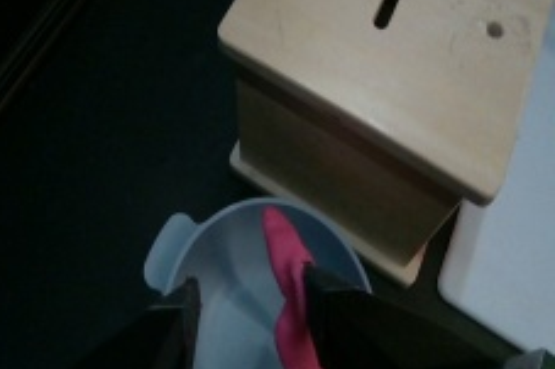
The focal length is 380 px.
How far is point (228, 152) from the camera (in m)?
0.301
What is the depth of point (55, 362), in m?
0.258
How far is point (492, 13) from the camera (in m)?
0.195
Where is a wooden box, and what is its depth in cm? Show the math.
Pixel: (385, 59)
Edges: (221, 31), (518, 113)
Size in pixels = sqrt((518 - 221)^2 + (113 - 31)^2) = 308 px
Physical size ≈ 14.6 cm
Depth = focal length * physical size / size in pixels = 380 * 14.6 / 308 = 18.0 cm
